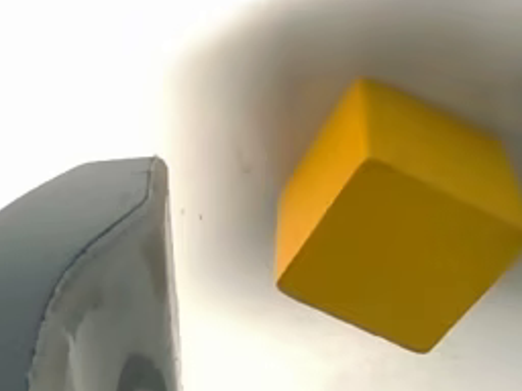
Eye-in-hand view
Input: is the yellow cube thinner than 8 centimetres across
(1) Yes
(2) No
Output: 1
